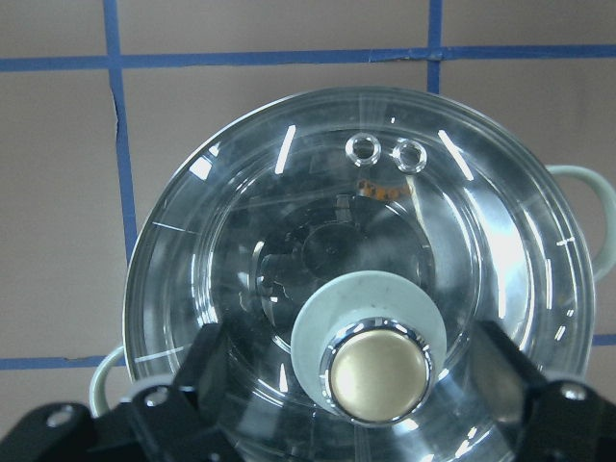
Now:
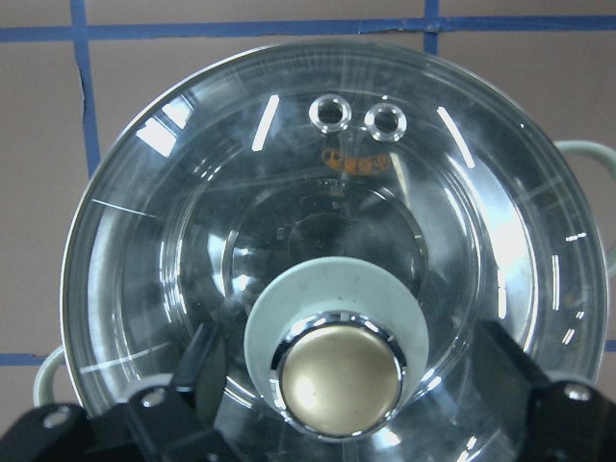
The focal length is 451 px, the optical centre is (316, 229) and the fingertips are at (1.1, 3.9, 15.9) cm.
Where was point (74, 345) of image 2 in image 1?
[133, 348]
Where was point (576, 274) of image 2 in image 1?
[566, 276]
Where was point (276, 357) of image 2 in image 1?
[325, 358]
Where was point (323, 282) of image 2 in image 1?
[359, 292]
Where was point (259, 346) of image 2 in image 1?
[303, 348]
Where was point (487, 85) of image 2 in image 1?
[492, 122]
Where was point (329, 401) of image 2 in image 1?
[370, 393]
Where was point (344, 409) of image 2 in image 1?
[382, 399]
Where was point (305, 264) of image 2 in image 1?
[343, 277]
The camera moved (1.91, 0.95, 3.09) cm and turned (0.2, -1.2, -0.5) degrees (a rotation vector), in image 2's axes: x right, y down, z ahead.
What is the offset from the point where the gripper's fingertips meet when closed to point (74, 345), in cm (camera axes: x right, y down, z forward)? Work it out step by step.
In image 1: (133, 348)
Lens distortion: small
With the camera's turn undone = (133, 348) rotated by (-0.2, 1.2, 0.5) degrees = (143, 347)
Disparity in x = 143 - 74 = 69 px
Pixels from centre = 143 - 316 = -173 px
Depth = (focal length * move right - pixels from centre * move ahead) / disparity = (451 * 1.91 - (-173) * 3.09) / 69 = (861.41 - (-534.57)) / 69 = 1395.98 / 69 = 20.2 cm
Right of the camera = (x - centre x) * depth / focal length = (74 - 316) * 20.2 / 451 = -10.8 cm
Down from the camera = (y - centre y) * depth / focal length = (345 - 229) * 20.2 / 451 = 5.2 cm
From the fingertips = (right, down, depth) - fingertips = (-10.8, 5.2, 20.2) - (1.1, 3.9, 15.9) = (-11.9, 1.3, 4.3) cm
Would the fingertips close on that exact spot? no
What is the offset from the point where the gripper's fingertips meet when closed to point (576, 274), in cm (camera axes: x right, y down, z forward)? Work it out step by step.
In image 1: (566, 276)
Lens distortion: small, but there's too little parallax to triangulate reliably
Depth by eye: about 19.2 cm
Right of the camera = (x - centre x) * depth / focal length = (576 - 316) * 19.2 / 451 = 11.1 cm
Down from the camera = (y - centre y) * depth / focal length = (274 - 229) * 19.2 / 451 = 1.9 cm
From the fingertips = (right, down, depth) - fingertips = (11.1, 1.9, 19.2) - (1.1, 3.9, 15.9) = (10.0, -2.0, 3.3) cm
Would the fingertips close on that exact spot? no
